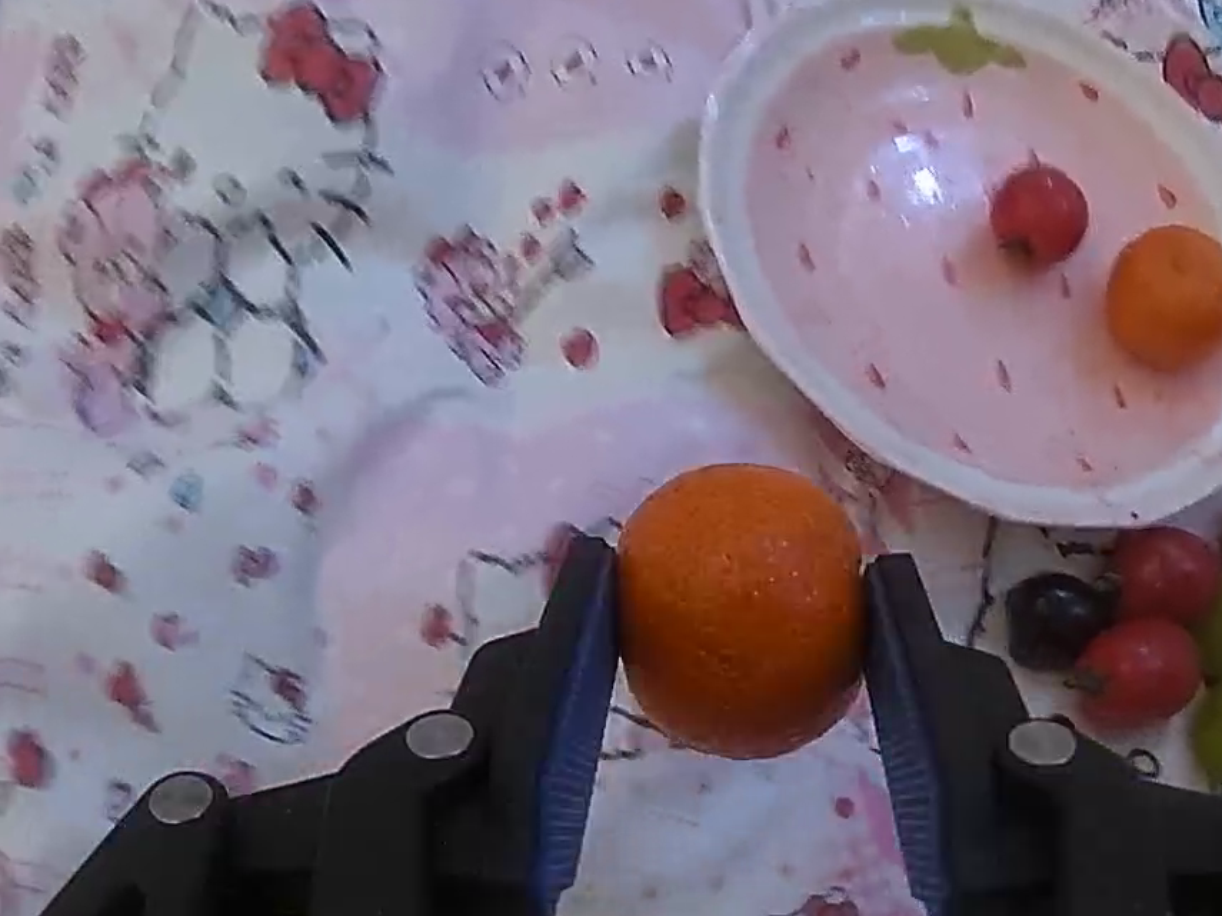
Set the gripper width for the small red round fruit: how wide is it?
3.1 centimeters or so.
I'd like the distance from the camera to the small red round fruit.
Maybe 25.4 centimeters.
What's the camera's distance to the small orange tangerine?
Looks like 23.9 centimeters.
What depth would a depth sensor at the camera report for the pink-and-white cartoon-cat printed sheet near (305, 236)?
The pink-and-white cartoon-cat printed sheet sits about 22.2 centimeters away.
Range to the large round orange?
The large round orange sits about 10.6 centimeters away.
